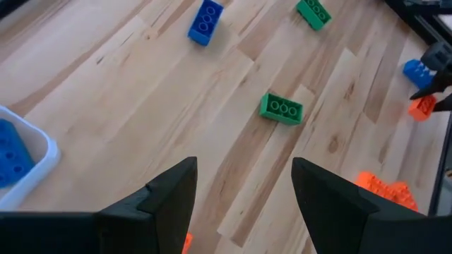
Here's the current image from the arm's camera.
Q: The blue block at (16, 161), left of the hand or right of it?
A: left
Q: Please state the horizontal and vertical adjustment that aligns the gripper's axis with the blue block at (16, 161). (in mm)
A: 224 mm to the left; 54 mm down
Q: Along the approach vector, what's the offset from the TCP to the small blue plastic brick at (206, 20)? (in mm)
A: 282 mm
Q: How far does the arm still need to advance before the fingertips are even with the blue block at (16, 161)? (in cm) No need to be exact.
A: 11 cm
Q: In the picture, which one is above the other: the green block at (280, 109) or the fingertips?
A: the green block at (280, 109)
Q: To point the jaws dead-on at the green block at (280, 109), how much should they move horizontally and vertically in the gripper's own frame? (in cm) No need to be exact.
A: 7 cm to the right; 4 cm down
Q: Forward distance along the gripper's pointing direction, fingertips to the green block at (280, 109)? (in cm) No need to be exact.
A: 24 cm
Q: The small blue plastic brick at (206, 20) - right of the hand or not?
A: no
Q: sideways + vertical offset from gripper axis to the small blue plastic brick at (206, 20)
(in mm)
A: 43 mm to the left; 92 mm up
